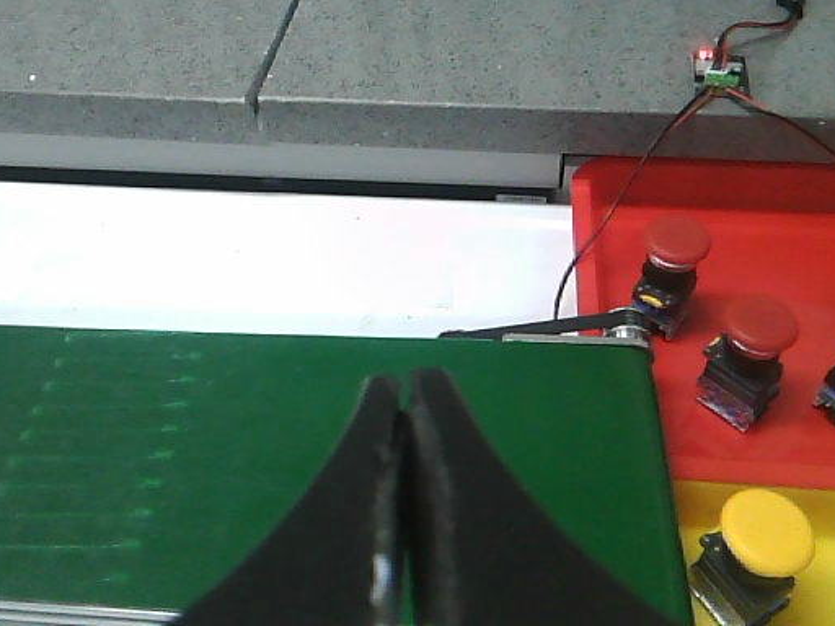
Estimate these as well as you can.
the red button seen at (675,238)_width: 0.04m
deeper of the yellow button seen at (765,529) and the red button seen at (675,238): The red button
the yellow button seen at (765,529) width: 0.04m
